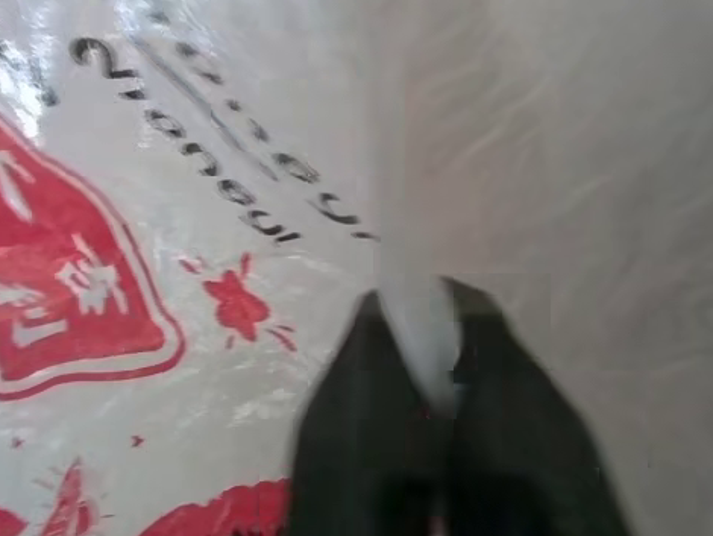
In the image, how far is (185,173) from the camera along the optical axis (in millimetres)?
168

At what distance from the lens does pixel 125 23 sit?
159mm

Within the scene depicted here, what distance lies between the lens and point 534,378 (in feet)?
0.228

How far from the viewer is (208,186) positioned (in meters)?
0.165

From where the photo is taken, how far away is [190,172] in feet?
0.546

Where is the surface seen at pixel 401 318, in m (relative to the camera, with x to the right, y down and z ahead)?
(0.006, 0.006, 0.076)

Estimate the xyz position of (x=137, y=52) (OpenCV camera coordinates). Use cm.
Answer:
(-6.0, -5.9, 16.0)

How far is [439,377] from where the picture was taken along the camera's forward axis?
70 millimetres

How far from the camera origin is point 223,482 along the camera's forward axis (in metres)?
0.168

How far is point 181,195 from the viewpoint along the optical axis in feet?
0.559

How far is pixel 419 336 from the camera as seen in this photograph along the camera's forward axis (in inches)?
2.90
